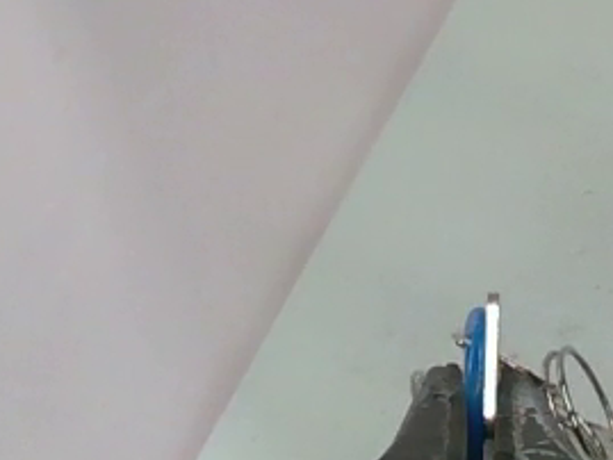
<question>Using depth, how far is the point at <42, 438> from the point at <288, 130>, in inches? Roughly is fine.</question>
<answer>11 inches.</answer>
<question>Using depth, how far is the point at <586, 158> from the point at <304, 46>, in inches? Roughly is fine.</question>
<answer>10 inches.</answer>
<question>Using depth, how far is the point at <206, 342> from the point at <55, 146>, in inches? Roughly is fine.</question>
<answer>7 inches.</answer>
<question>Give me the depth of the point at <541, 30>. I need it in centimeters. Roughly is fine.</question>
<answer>66 centimeters.</answer>
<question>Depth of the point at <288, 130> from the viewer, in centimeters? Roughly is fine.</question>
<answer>73 centimeters.</answer>
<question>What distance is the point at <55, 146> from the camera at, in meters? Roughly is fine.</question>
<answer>0.67 meters.</answer>
